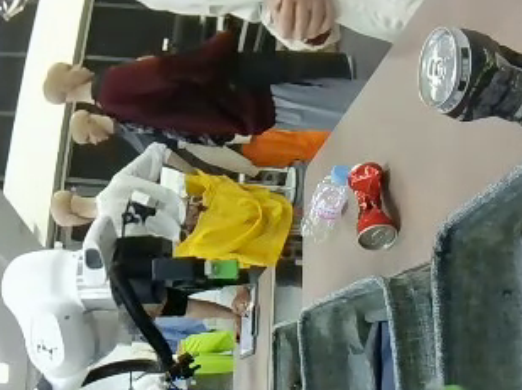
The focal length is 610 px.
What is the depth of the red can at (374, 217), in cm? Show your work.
Real size ≈ 12.1 cm
Opposite edges: (365, 162), (380, 249)
Apparent size = √((380 - 365)² + (249 - 162)²) = 88 px
Depth = focal length · real size / apparent size = 610 · 12.1 / 88 = 83.9 cm
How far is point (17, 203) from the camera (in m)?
5.378
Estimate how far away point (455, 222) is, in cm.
42.7
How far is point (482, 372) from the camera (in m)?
0.440
